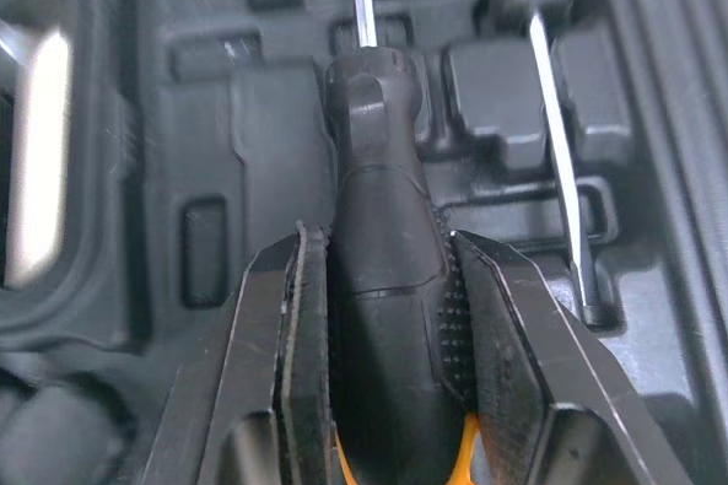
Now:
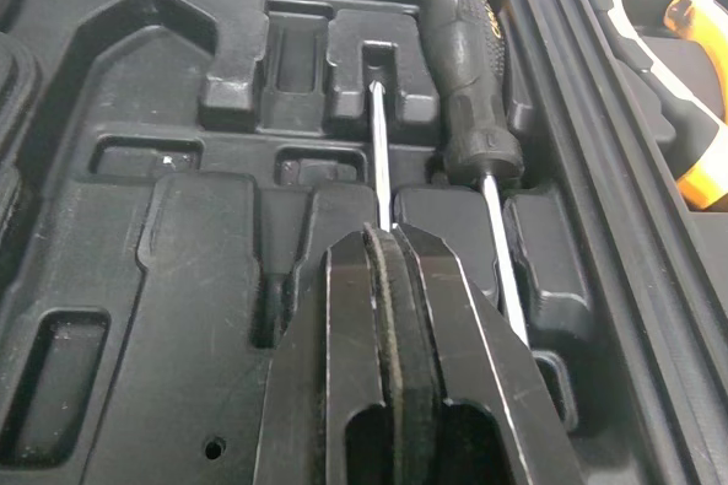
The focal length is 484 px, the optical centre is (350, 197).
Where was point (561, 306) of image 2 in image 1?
[604, 139]
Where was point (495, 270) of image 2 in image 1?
[542, 115]
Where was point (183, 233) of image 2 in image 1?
[265, 124]
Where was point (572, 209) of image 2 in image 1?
[619, 43]
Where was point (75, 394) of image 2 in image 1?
[218, 257]
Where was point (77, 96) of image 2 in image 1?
[135, 3]
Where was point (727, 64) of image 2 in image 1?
out of view
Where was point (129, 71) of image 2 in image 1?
out of view
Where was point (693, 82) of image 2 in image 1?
out of view
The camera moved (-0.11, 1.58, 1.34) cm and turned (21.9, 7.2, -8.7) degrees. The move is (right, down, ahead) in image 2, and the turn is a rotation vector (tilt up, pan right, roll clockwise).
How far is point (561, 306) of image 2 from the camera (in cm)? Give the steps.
Match in image 1: (604, 139)
Lens distortion: small
Without the rotation = (604, 139) rotated by (-21.9, -7.2, 8.7) degrees = (531, 360)
Parallax in y = 360 - 306 = 54 px
Pixels from centre = 360 - 197 = 163 px
Depth = (focal length * move down - pixels from centre * move ahead) / parallax = (484 * 1.58 - 163 * 1.34) / 54 = (764.72 - 218.42) / 54 = 546.3 / 54 = 10.1 cm
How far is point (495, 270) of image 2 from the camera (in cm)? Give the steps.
Match in image 1: (542, 115)
Lens distortion: small
Without the rotation = (542, 115) rotated by (-21.9, -7.2, 8.7) degrees = (473, 327)
Parallax in y = 327 - 270 = 57 px
Pixels from centre = 327 - 197 = 130 px
Depth = (focal length * move down - pixels from centre * move ahead) / parallax = (484 * 1.58 - 130 * 1.34) / 57 = (764.72 - 174.2) / 57 = 590.52 / 57 = 10.4 cm
